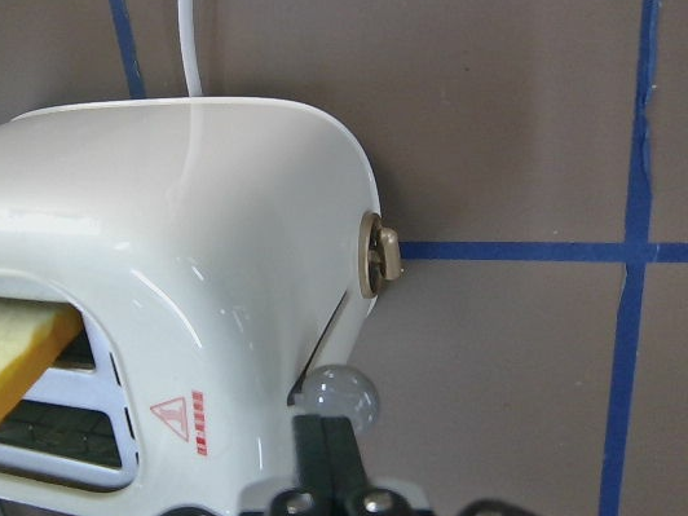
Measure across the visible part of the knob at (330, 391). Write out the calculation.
Actual span ≈ 2.4 cm
Edges: (304, 383), (379, 407)
Span in pixels = √((379 - 304)² + (407 - 383)²) = 79 px
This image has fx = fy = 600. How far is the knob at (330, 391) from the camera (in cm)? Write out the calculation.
Distance = focal length × actual span / span in pixels = 600 × 2.4 / 79 = 18.2 cm
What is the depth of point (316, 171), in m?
0.232
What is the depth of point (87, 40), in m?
0.323
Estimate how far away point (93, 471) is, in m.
0.212
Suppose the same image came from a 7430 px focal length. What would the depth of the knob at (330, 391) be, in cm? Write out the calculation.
Distance = focal length × actual span / span in pixels = 7430 × 2.4 / 79 = 225.7 cm
